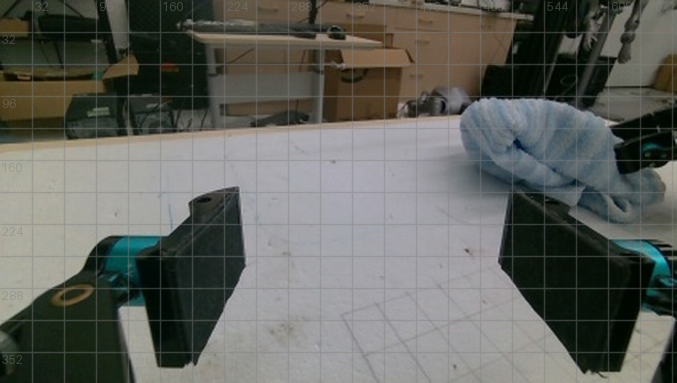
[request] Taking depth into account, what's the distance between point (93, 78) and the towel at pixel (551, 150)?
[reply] 2.566 m
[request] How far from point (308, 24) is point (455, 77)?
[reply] 1.862 m
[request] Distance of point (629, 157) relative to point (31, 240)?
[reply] 0.412 m
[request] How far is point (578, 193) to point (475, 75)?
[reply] 3.219 m
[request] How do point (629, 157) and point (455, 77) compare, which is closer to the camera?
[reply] Point (629, 157)
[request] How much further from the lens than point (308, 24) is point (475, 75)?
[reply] 1.500 m
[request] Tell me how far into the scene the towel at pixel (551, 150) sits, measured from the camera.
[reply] 0.275 m
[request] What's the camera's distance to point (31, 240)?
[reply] 0.202 m
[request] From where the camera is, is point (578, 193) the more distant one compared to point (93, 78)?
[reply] No
